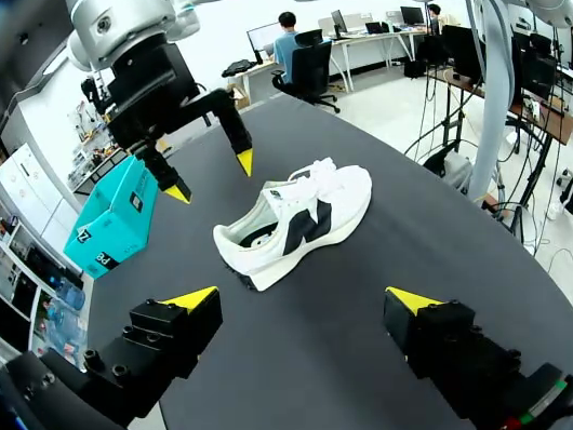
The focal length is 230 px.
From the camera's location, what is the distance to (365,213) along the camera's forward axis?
0.40 m

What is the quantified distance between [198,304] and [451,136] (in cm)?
217.6

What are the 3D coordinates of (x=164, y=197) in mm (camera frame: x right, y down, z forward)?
(-420, -57, 707)

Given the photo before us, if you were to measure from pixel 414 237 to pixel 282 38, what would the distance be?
243.3 centimetres

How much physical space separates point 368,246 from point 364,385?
21.5cm

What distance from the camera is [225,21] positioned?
216.2 centimetres

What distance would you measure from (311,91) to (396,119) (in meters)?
0.97

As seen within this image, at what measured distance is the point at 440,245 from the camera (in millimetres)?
299

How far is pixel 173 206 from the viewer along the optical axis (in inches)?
25.29

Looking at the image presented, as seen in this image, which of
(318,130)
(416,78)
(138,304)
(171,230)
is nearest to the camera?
(138,304)

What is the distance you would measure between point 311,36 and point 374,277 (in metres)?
2.24

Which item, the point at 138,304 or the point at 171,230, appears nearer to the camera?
the point at 138,304

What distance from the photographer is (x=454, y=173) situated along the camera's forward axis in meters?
0.90

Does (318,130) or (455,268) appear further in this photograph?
(318,130)

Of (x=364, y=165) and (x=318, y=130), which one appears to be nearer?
(x=364, y=165)

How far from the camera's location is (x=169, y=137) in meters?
3.00

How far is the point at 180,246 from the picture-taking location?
0.50 m

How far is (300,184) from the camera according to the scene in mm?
345

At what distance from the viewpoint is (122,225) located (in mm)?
488

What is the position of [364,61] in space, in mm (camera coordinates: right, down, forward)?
(1332, -2699, 3166)

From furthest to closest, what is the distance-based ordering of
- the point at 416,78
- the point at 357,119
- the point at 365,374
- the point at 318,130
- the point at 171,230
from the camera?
the point at 416,78, the point at 357,119, the point at 318,130, the point at 171,230, the point at 365,374

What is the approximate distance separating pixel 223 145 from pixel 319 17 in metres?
3.30

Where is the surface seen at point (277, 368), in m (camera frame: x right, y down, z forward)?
(-0.017, 0.214, 0.266)
